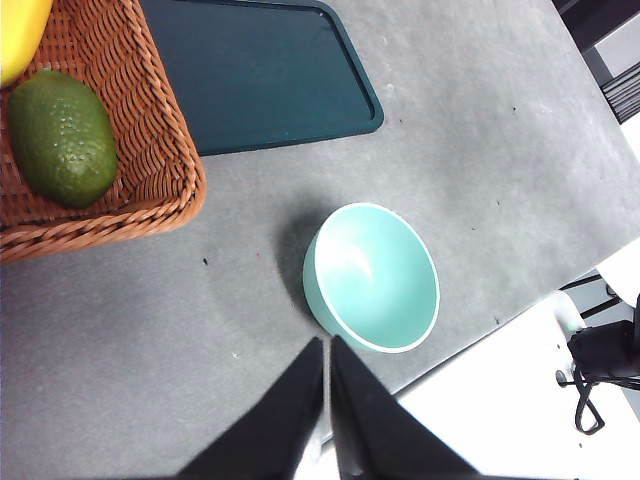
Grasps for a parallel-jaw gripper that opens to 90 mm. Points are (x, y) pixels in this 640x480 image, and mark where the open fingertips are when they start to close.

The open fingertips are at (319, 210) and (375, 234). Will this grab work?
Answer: No

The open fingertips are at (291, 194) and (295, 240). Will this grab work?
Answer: No

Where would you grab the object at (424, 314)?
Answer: [[364, 313], [425, 359]]

